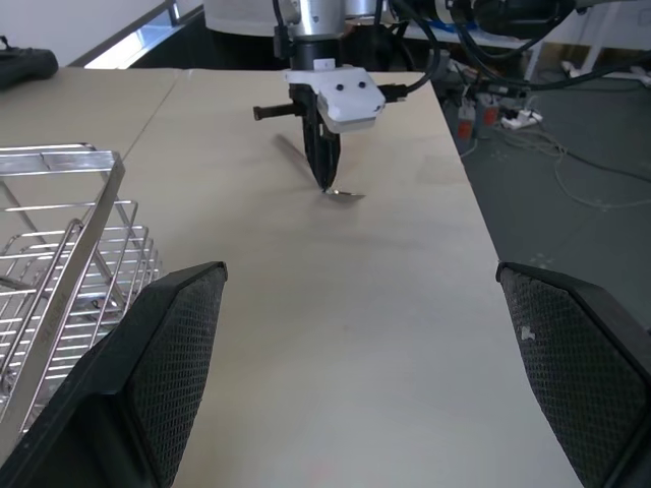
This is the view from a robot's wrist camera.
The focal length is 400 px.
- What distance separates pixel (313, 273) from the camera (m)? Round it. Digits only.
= 0.34
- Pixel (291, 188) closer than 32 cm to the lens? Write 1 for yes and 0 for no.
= 0
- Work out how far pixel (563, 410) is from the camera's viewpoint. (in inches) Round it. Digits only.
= 3
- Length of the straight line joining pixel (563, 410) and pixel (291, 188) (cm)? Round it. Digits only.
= 37
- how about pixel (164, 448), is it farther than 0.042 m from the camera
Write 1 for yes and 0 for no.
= 1
